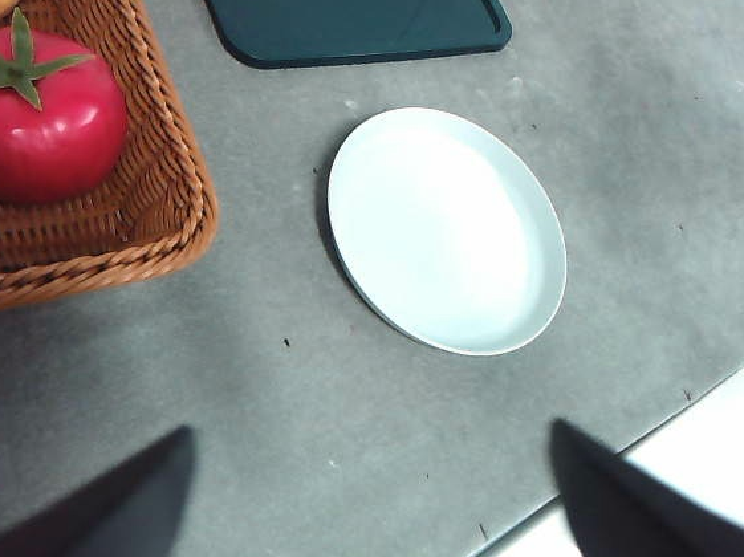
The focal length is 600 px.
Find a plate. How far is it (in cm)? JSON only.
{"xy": [446, 226], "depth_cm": 42.6}
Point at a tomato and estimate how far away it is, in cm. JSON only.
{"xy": [21, 153], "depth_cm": 25.2}
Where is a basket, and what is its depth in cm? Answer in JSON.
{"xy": [147, 220], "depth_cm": 30.9}
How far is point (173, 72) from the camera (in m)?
0.382
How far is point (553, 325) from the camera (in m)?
0.439
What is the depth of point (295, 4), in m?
0.441
